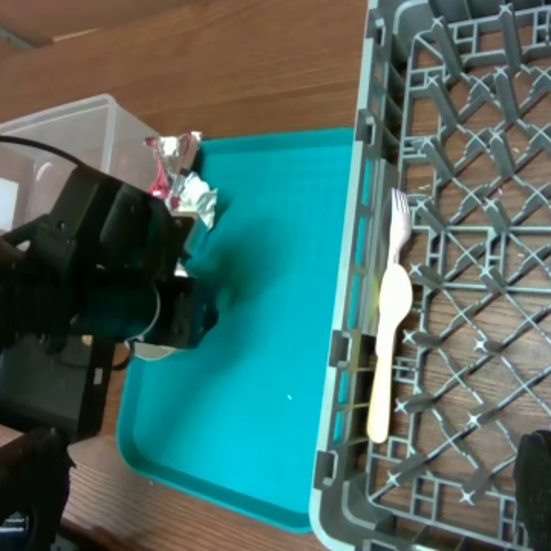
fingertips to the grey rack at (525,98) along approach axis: 39 centimeters
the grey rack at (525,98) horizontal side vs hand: right
